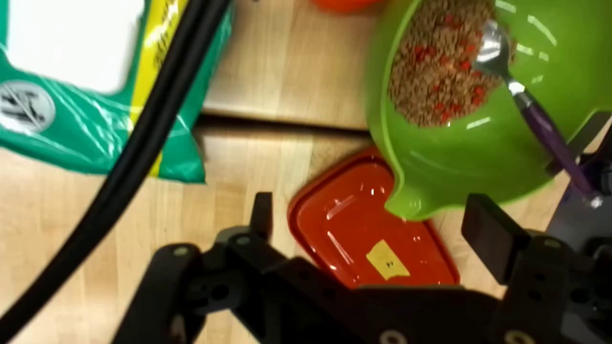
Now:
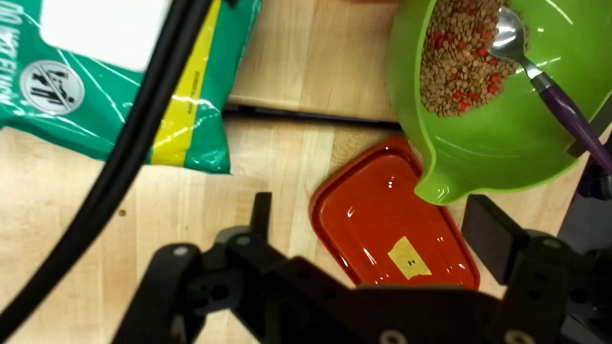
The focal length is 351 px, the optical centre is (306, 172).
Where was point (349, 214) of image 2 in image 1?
[328, 218]
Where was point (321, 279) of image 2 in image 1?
on the gripper
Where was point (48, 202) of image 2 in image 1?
[29, 205]
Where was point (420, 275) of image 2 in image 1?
[399, 276]
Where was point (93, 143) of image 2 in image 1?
[66, 156]
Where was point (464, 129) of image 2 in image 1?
[444, 140]
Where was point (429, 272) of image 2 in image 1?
[407, 273]
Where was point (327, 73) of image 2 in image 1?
[306, 84]
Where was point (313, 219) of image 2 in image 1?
[291, 222]
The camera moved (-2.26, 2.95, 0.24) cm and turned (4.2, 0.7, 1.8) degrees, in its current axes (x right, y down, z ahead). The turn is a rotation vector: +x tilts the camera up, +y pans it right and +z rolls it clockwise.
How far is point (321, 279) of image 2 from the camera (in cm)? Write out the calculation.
In image 1: it moves with the camera, so can't triangulate
Estimated depth ~ 9.0 cm
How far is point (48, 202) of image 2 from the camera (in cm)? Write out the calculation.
In image 1: (29, 205)
Lens distortion: small
Without the rotation = (29, 205) rotated by (-4.2, -0.7, -1.8) degrees = (21, 241)
Parallax in y = 241 - 202 = 39 px
Pixels from centre = 241 - 172 = 69 px
Depth = (focal length * move down - pixels from centre * move ahead) / parallax = (351 * 2.95 - 69 * 0.24) / 39 = (1035.45 - 16.56) / 39 = 1018.89 / 39 = 26.1 cm
